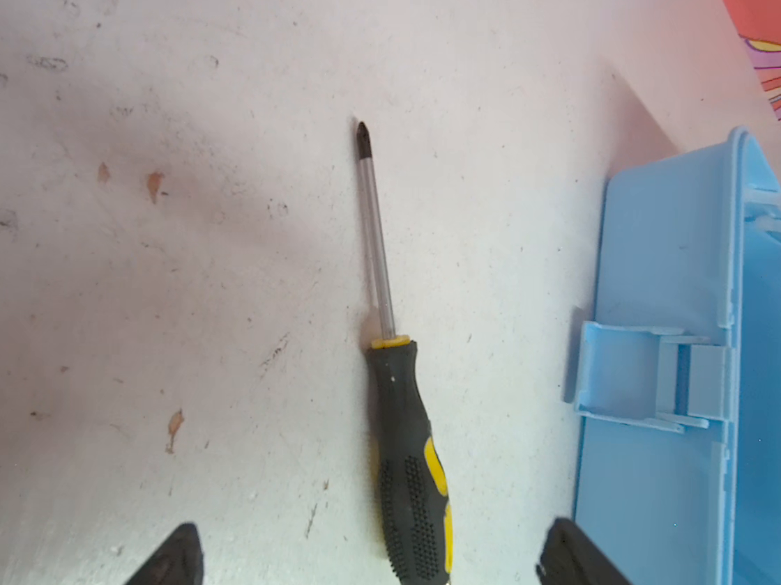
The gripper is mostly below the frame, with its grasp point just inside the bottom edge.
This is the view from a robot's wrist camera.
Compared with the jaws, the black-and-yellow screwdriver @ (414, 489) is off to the right.
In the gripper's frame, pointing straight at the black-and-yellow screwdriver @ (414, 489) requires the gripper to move down.
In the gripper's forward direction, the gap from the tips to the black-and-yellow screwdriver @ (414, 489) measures 51 mm.
